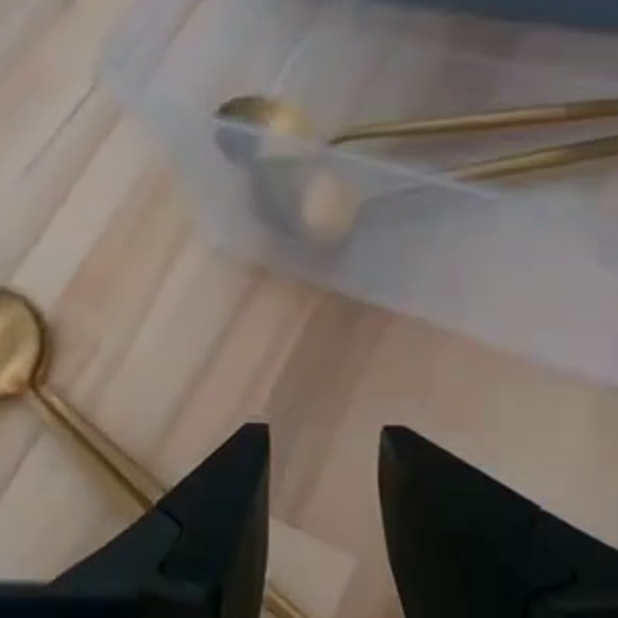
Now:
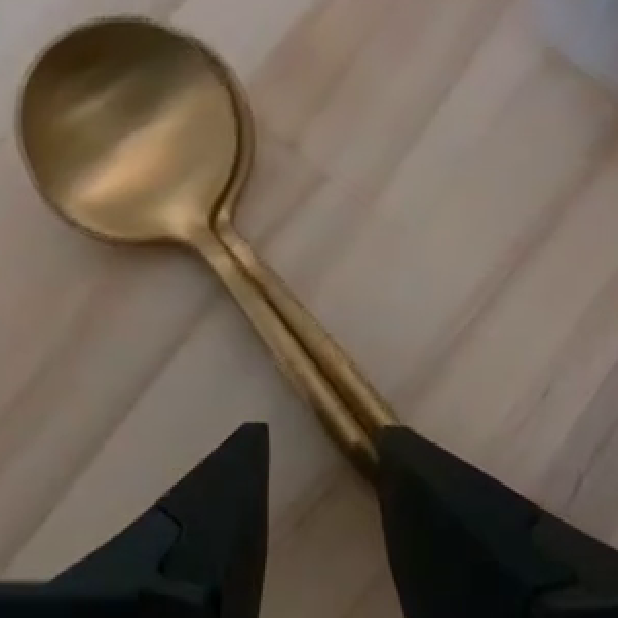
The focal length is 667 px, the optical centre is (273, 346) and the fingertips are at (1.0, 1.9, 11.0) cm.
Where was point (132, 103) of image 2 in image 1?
out of view
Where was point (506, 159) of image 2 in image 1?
[194, 313]
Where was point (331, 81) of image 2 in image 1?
[98, 291]
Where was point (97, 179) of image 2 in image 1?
out of view
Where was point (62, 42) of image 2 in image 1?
out of view
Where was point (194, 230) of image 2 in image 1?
[23, 391]
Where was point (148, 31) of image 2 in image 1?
out of view
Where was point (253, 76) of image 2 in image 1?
[55, 301]
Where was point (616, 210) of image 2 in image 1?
[257, 326]
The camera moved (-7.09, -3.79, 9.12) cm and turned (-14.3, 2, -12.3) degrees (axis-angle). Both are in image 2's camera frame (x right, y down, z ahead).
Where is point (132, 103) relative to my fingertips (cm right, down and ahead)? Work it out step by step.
In image 1: out of view, so can't triangulate
Estimated depth ~ 11.9 cm
Right of the camera = (x - centre x) * depth / focal length = (132 - 273) * 11.9 / 667 = -2.5 cm
Down from the camera = (y - centre y) * depth / focal length = (103 - 346) * 11.9 / 667 = -4.3 cm
Offset = (right, down, depth) - fingertips = (-2.5, -4.3, 11.9) - (1.0, 1.9, 11.0) = (-3.5, -6.2, 0.9) cm
Between the fingers? no
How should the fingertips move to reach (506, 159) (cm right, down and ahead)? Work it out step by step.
In image 1: (194, 313)
Lens distortion: small
Without the rotation = (194, 313) rotated by (14.3, -2, 12.3) degrees = (194, 121)
Shift in x = 194 - 506 = -312 px
Pixels from centre = 194 - 273 = -79 px
Depth = (focal length * move right - pixels from centre * move ahead) / shift = (667 * (-7.09) - (-79) * 9.12) / (-312) = (-4729.03 - (-720.48)) / (-312) = -4008.55 / (-312) = 12.8 cm
Right of the camera = (x - centre x) * depth / focal length = (506 - 273) * 12.8 / 667 = 4.5 cm
Down from the camera = (y - centre y) * depth / focal length = (159 - 346) * 12.8 / 667 = -3.6 cm
Offset = (right, down, depth) - fingertips = (4.5, -3.6, 12.8) - (1.0, 1.9, 11.0) = (3.5, -5.5, 1.8) cm
Between the fingers? no
